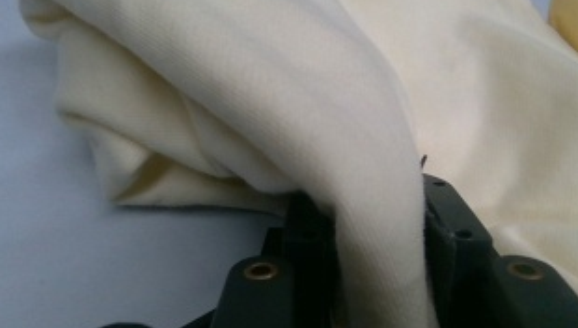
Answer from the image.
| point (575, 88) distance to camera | 10.3 centimetres |
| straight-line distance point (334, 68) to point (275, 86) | 1.6 centimetres |
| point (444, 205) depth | 8.1 centimetres |
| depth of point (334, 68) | 8.3 centimetres |
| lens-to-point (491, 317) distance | 6.4 centimetres |
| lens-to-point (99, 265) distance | 8.9 centimetres |
